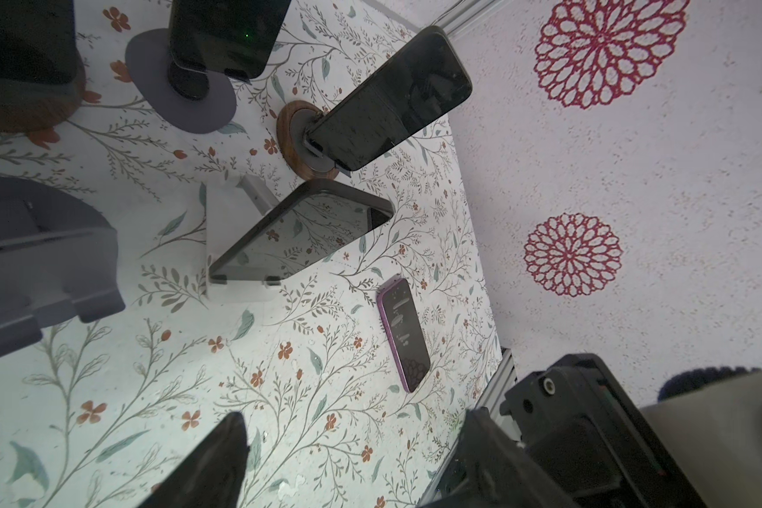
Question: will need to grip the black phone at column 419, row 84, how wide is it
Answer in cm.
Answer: ~6.6 cm

